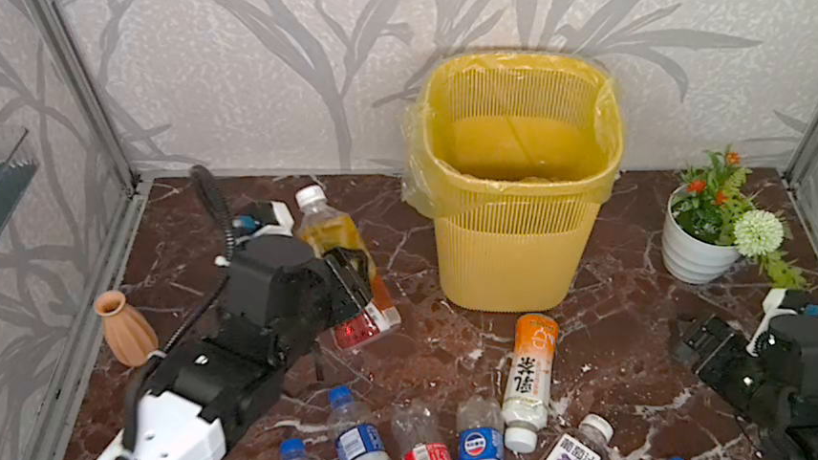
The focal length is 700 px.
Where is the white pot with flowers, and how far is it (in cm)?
(711, 223), 105.2 cm
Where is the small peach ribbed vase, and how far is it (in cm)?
(132, 339), 94.3 cm
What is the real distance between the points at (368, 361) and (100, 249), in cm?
52.9
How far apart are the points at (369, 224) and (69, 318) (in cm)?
49.1
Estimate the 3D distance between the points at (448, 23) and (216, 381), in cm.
69.2
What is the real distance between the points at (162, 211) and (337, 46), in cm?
41.3
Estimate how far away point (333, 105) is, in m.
1.164
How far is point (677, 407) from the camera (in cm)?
95.4
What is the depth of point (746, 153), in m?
1.253
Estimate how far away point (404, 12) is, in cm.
103.3
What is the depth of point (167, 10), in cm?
102.4
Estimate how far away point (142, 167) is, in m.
1.247
